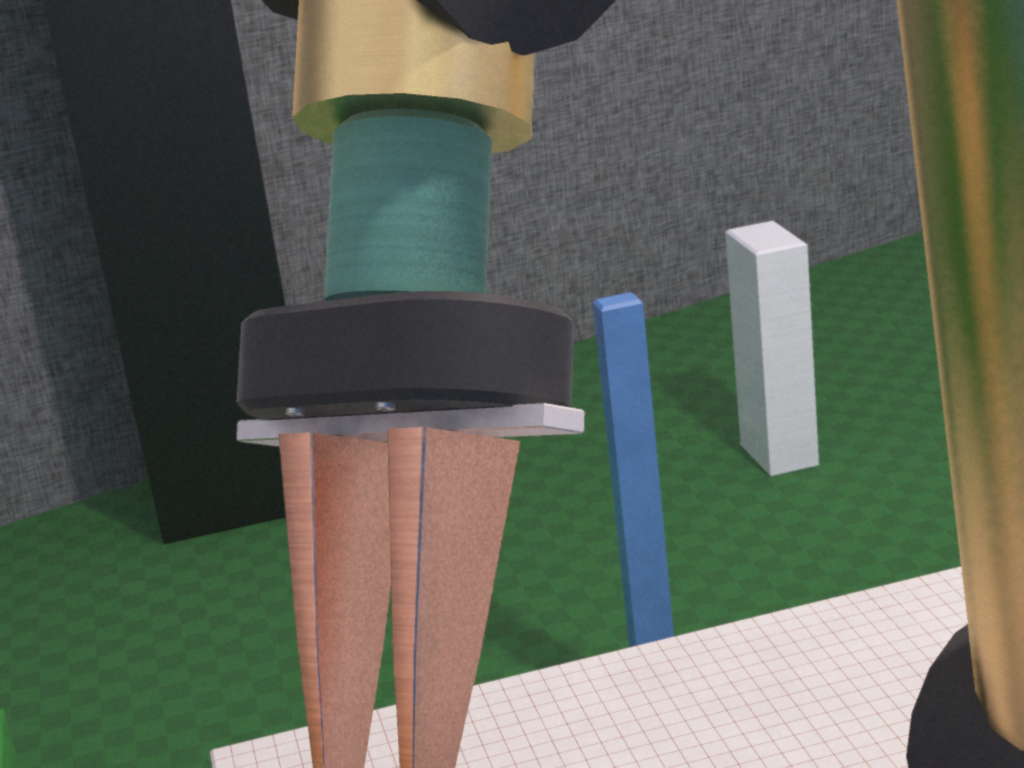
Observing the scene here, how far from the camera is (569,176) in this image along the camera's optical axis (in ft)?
10.743

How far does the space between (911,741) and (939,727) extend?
0.016 meters

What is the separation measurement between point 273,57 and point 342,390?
8.428 feet

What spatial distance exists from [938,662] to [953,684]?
0.040 feet

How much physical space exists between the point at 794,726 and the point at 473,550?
0.510 metres

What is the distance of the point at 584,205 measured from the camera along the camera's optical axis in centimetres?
331.0

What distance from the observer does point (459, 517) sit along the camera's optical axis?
446 millimetres

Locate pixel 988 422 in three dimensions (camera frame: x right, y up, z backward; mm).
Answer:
(162, -13, -591)

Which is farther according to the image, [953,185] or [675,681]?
[675,681]

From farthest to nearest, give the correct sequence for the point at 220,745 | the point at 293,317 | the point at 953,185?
the point at 220,745, the point at 953,185, the point at 293,317

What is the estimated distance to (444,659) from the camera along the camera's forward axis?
0.444 metres

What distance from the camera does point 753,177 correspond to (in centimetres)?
348.4

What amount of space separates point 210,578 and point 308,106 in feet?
7.501

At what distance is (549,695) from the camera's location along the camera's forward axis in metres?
0.969

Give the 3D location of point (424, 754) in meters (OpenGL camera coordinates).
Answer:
(-0.022, -0.094, -0.441)

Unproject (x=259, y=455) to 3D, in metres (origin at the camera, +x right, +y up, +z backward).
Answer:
(-0.405, -0.115, -2.785)

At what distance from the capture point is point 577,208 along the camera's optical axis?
10.841 ft

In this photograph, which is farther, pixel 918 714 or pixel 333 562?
pixel 918 714

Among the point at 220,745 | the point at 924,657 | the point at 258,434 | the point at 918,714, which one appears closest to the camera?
the point at 258,434

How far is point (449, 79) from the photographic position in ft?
1.469

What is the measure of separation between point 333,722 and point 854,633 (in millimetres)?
583

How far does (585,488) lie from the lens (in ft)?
9.220

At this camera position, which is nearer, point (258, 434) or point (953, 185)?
point (258, 434)
